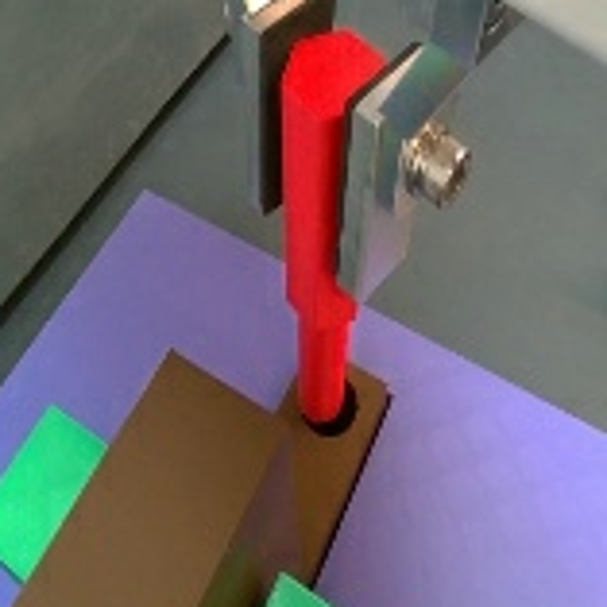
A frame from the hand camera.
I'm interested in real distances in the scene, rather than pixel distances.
The segment joining pixel (605, 527) and pixel (75, 148) has a length of 0.29 m.
Pixel (597, 442) appears at a camera distance of 0.20 m.
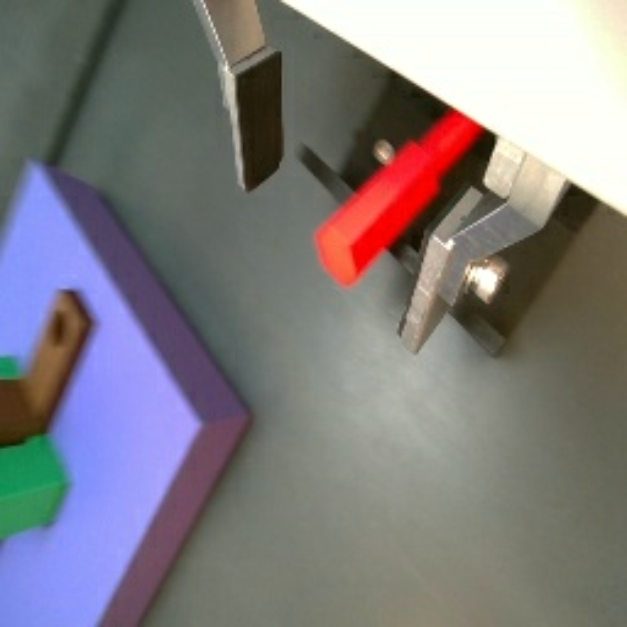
The segment joining pixel (589, 544) and pixel (358, 385) has a length of 0.12 m.
Pixel (495, 451) appears at a camera distance of 0.19 m.
